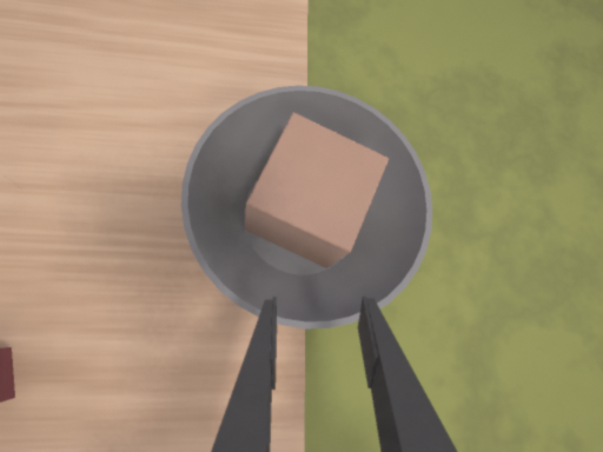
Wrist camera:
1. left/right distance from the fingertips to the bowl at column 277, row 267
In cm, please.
My estimate is 1.7 cm left.
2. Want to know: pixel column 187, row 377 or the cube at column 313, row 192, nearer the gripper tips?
That would be the cube at column 313, row 192.
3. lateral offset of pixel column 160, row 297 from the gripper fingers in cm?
Approximately 7.8 cm left.
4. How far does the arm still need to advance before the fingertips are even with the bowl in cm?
7.0 cm forward.
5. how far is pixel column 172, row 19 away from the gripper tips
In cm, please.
I estimate 21.4 cm.
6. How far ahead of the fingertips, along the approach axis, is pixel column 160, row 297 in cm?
Pixel column 160, row 297: 5.7 cm.
